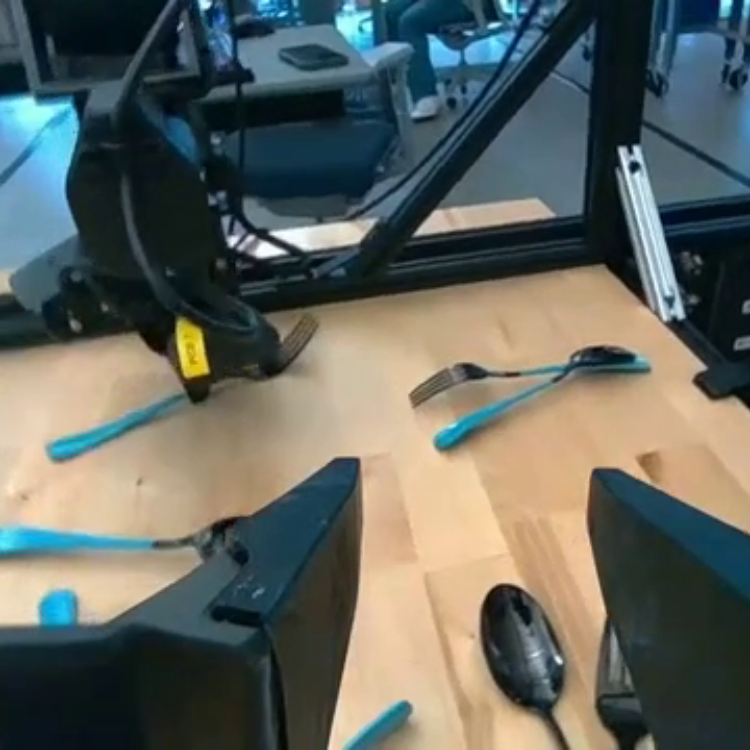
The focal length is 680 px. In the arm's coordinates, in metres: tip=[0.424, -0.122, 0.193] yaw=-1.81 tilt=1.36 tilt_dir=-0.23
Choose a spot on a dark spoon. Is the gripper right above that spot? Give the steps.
Dark spoon: pixel (523, 655)
Going straight down, the gripper lands: below the picture
Gap right in the picture ≈ 0.018 m
Gap up in the picture ≈ 0.099 m
Picture right, in the arm's axes = (cos(yaw), sin(yaw)) = (cos(-1.81), sin(-1.81)) = (-0.237, -0.972)
Picture up, in the arm's axes = (-sin(yaw), cos(yaw)) = (0.972, -0.237)
Move = gap right * picture right + gap up * picture up = 0.018 * (-0.237, -0.972) + 0.099 * (0.972, -0.237) = (0.092, -0.041) m
Target = tip + move = (0.424, -0.122) + (0.092, -0.041) = (0.516, -0.163) m
Distance to move = sqrt(0.092^2 + (-0.041)^2) = 0.101 m
Lined up (within 0.02 m)? 0.101 >= 0.02, so no
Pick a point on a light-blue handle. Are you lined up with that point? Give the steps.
Light-blue handle: pixel (71, 446)
Going straight down, the gripper lands: below the picture
Gap right in the picture ≈ -0.255 m
Gap up in the picture ≈ 0.262 m
Picture right, in the arm's axes = (cos(yaw), sin(yaw)) = (cos(-1.81), sin(-1.81)) = (-0.237, -0.972)
Picture up, in the arm's axes = (-sin(yaw), cos(yaw)) = (0.972, -0.237)
Move = gap right * picture right + gap up * picture up = -0.255 * (-0.237, -0.972) + 0.262 * (0.972, -0.237) = (0.315, 0.186) m
Target = tip + move = (0.424, -0.122) + (0.315, 0.186) = (0.739, 0.064) m
Distance to move = sqrt(0.315^2 + 0.186^2) = 0.366 m
Lined up (within 0.02 m)? 0.366 >= 0.02, so no
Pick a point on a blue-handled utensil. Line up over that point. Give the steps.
Blue-handled utensil: pixel (598, 357)
Going straight down, the gripper lands: below the picture
Gap right in the picture ≈ 0.096 m
Gap up in the picture ≈ 0.330 m
Picture right, in the arm's axes = (cos(yaw), sin(yaw)) = (cos(-1.81), sin(-1.81)) = (-0.237, -0.972)
Picture up, in the arm's axes = (-sin(yaw), cos(yaw)) = (0.972, -0.237)
Move = gap right * picture right + gap up * picture up = 0.096 * (-0.237, -0.972) + 0.330 * (0.972, -0.237) = (0.298, -0.172) m
Target = tip + move = (0.424, -0.122) + (0.298, -0.172) = (0.722, -0.294) m
Distance to move = sqrt(0.298^2 + (-0.172)^2) = 0.344 m
Lined up before the move (within 0.02 m)? 0.344 >= 0.02, so no
